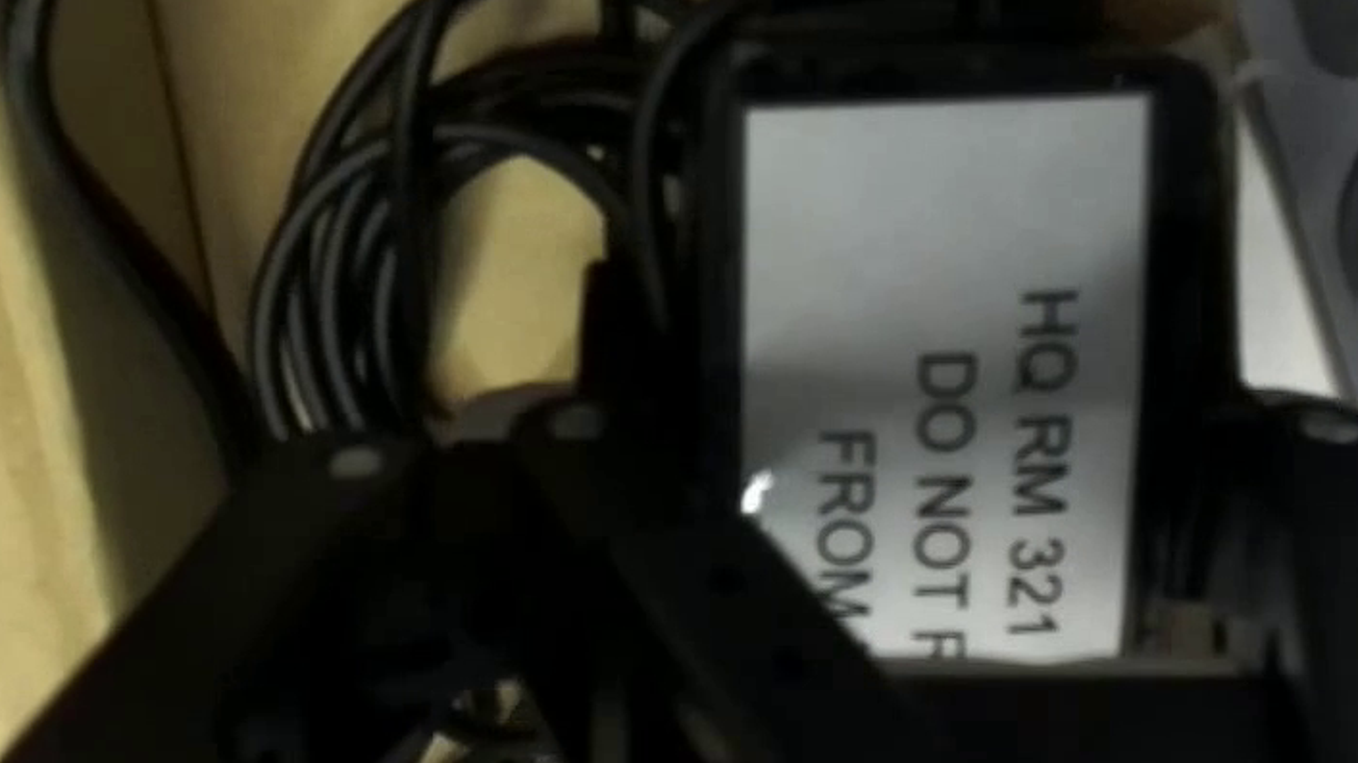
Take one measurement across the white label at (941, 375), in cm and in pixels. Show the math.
Physical size ≈ 3.9 cm
Edges: (743, 373), (1139, 378)
Apparent size = √((1139 − 743)² + (378 − 373)²) = 396 px
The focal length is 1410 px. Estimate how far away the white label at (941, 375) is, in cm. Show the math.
Depth = focal length × physical size ÷ apparent size = 1410 × 3.9 ÷ 396 = 13.9 cm
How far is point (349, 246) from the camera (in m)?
0.173
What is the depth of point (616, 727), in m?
0.105
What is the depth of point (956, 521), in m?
0.144
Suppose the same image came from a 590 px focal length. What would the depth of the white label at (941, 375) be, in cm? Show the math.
Depth = focal length × physical size ÷ apparent size = 590 × 3.9 ÷ 396 = 5.8 cm
